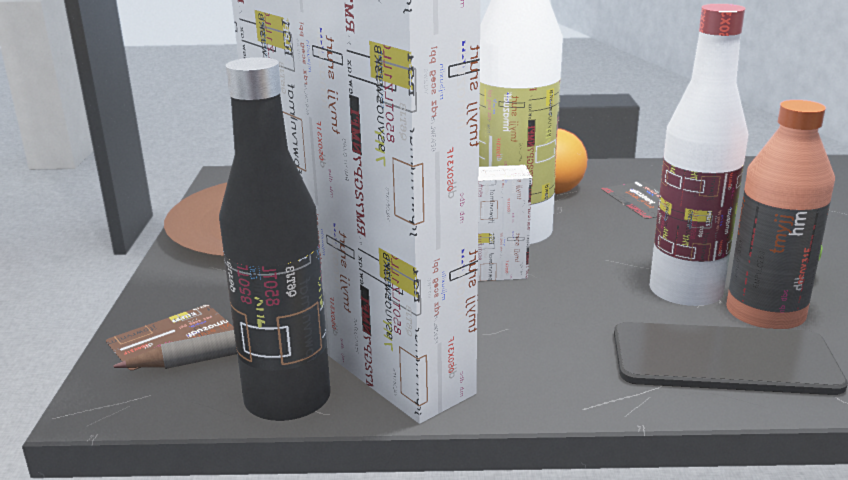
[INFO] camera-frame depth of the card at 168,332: 664 millimetres.
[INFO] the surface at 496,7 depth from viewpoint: 723 millimetres.
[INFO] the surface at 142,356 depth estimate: 610 millimetres.
